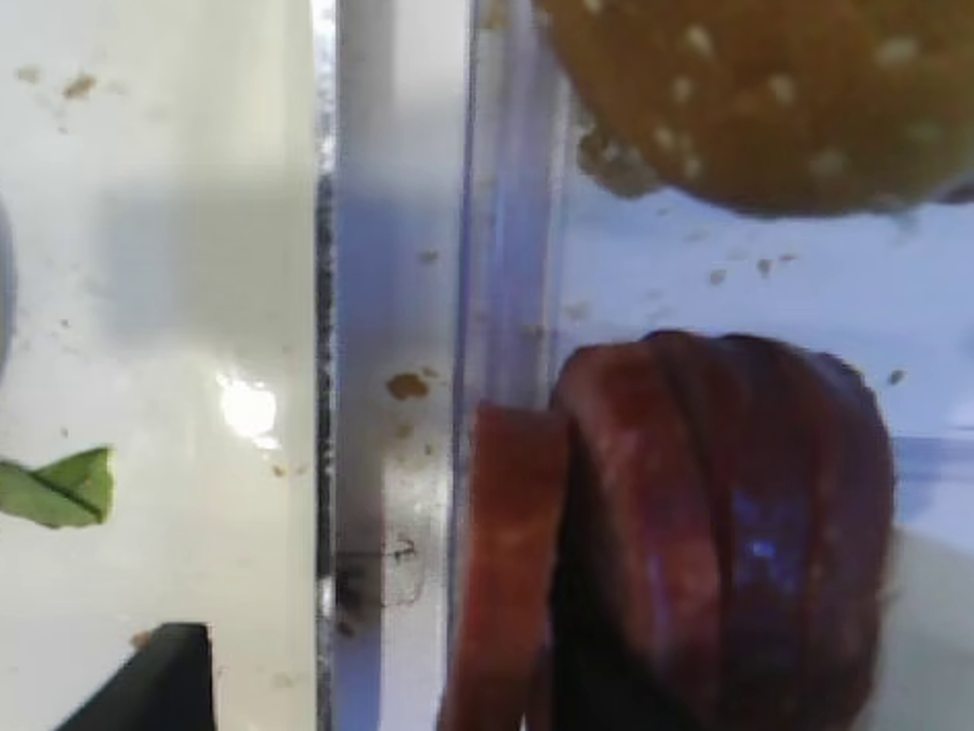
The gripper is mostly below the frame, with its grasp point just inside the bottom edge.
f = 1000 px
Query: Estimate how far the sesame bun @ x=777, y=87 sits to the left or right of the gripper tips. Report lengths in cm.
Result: About 3 centimetres to the right, I think.
